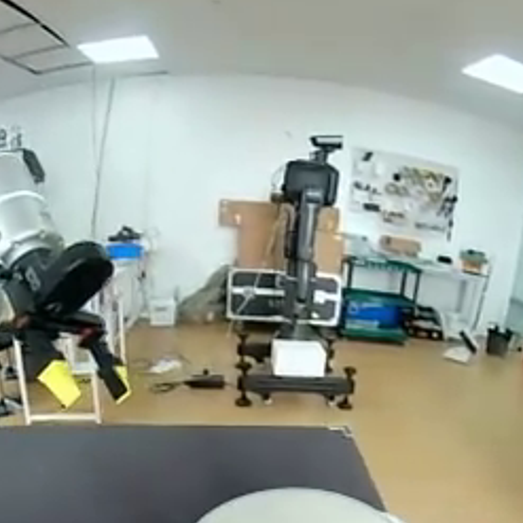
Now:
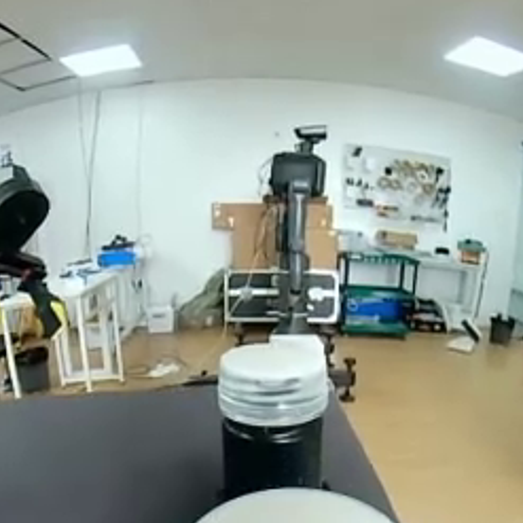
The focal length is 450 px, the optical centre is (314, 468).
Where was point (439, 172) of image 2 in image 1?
[447, 181]
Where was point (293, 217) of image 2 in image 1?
[304, 225]
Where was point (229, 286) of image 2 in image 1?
[233, 284]
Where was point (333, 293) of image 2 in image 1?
[335, 296]
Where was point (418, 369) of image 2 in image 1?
[415, 378]
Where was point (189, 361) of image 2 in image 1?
[191, 358]
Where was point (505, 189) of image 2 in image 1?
[511, 202]
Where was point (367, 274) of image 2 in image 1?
[369, 279]
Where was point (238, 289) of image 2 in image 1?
[241, 287]
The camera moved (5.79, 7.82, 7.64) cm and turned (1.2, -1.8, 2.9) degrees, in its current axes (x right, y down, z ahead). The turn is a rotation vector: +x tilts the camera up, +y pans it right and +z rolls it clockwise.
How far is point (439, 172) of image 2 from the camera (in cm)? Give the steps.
Match in image 1: (447, 181)
Lens distortion: too large to triangulate
Depth by eye: about 359.5 cm
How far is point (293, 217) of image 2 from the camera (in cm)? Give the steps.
Match in image 1: (304, 225)
Lens distortion: too large to triangulate
Depth by eye: about 210.6 cm
